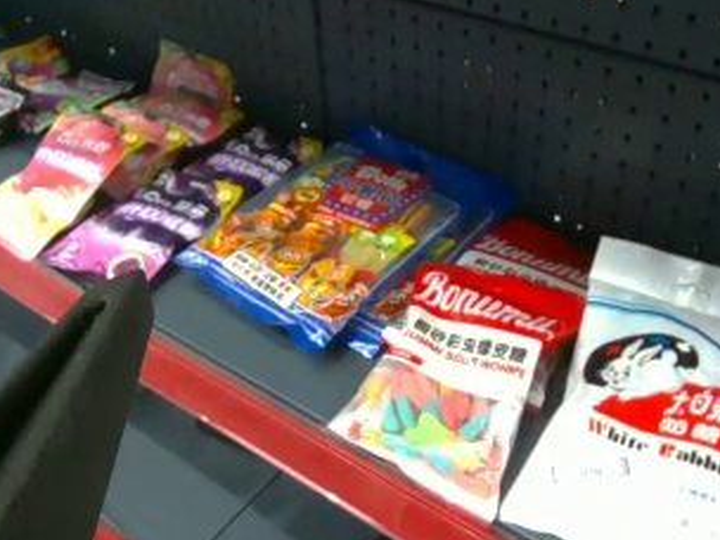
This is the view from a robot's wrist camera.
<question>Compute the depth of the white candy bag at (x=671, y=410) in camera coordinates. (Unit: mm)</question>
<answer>468 millimetres.</answer>
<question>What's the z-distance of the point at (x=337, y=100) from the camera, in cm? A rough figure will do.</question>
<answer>76 centimetres.</answer>
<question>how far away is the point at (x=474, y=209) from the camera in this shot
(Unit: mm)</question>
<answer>661 millimetres.</answer>
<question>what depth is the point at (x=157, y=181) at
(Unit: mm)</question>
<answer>748 millimetres.</answer>
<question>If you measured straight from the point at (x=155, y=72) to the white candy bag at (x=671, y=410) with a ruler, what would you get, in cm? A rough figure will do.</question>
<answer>68 centimetres.</answer>
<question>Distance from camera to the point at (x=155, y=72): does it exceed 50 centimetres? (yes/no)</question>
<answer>Yes.</answer>
